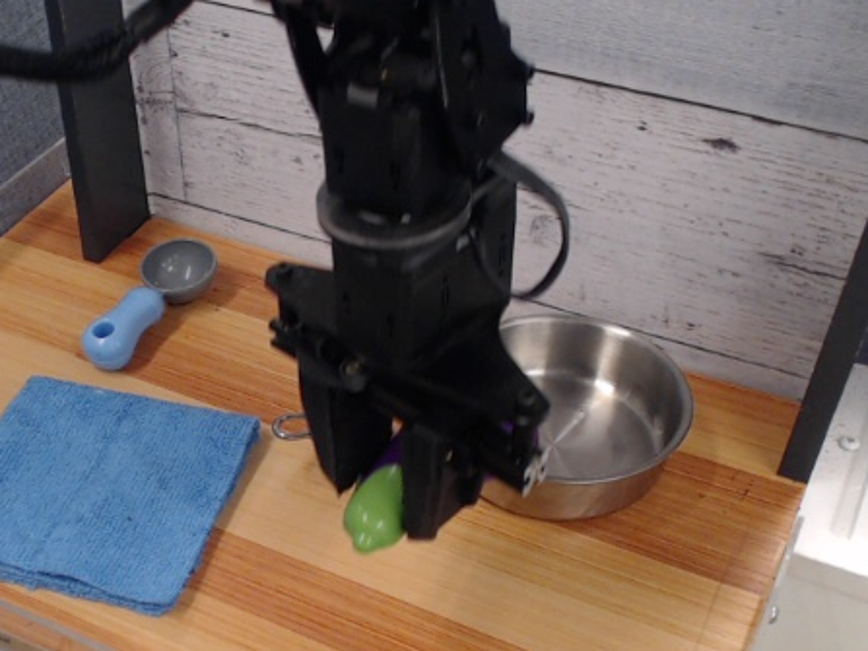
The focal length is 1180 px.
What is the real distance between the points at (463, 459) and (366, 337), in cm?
4.5
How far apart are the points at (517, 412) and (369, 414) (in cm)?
7.7
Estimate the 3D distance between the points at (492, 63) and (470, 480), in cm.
13.6
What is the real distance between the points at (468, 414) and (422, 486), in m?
0.03
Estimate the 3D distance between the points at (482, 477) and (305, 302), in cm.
7.6
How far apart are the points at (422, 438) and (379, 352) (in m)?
0.03
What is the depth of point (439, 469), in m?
0.33
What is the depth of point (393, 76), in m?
0.28
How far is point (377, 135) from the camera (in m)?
0.28
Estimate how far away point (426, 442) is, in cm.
33.0
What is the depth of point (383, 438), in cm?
39.0
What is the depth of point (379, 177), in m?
0.29
